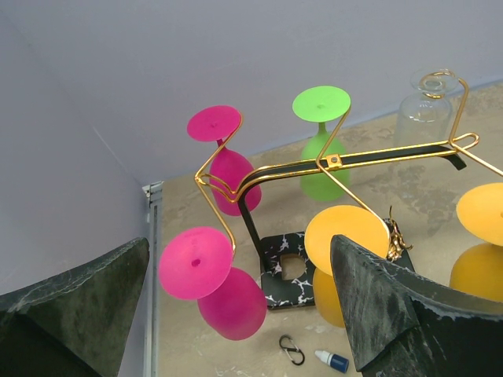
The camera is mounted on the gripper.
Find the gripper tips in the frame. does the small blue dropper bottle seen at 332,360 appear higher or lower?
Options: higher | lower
lower
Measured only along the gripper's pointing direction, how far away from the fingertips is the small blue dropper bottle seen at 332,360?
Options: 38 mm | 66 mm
38 mm
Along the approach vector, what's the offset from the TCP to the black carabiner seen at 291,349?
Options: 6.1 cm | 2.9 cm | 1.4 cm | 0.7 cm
6.1 cm
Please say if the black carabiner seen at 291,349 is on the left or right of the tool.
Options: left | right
right
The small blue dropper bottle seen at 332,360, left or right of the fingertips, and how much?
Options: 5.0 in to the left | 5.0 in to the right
5.0 in to the right
